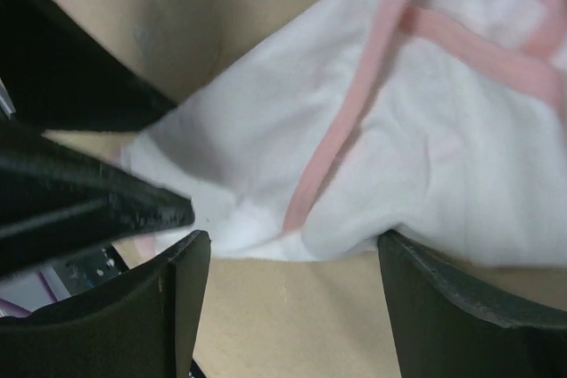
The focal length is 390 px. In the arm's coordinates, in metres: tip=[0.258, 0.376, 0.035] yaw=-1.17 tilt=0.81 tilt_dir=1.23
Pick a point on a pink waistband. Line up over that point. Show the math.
Pink waistband: pixel (518, 68)
Going straight down, the gripper lands at: (310, 227)
Offset right in the image ≈ 0.063 m
Offset up in the image ≈ 0.064 m
Image right, in the arm's axes = (cos(yaw), sin(yaw)) = (cos(-1.17), sin(-1.17)) = (0.390, -0.921)
Image up, in the arm's axes = (-sin(yaw), cos(yaw)) = (0.921, 0.390)
Move = offset right × image right + offset up × image up = 0.063 × (0.390, -0.921) + 0.064 × (0.921, 0.390) = (0.084, -0.033) m
Target = tip + move = (0.258, 0.376) + (0.084, -0.033) = (0.342, 0.343) m
Length of the move = √(0.084² + (-0.033)²) = 0.090 m
Lined up to begin with (within 0.02 m)? 0.090 ≥ 0.02, so no
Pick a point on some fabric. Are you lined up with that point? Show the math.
Fabric: pixel (398, 119)
Going straight down, the gripper lands at: (310, 227)
Offset right in the image ≈ 0.031 m
Offset up in the image ≈ 0.047 m
Image right, in the arm's axes = (cos(yaw), sin(yaw)) = (cos(-1.17), sin(-1.17)) = (0.390, -0.921)
Image up, in the arm's axes = (-sin(yaw), cos(yaw)) = (0.921, 0.390)
Move = offset right × image right + offset up × image up = 0.031 × (0.390, -0.921) + 0.047 × (0.921, 0.390) = (0.055, -0.010) m
Target = tip + move = (0.258, 0.376) + (0.055, -0.010) = (0.313, 0.366) m
Length of the move = √(0.055² + (-0.010)²) = 0.056 m
Lined up (within 0.02 m)? 0.056 ≥ 0.02, so no
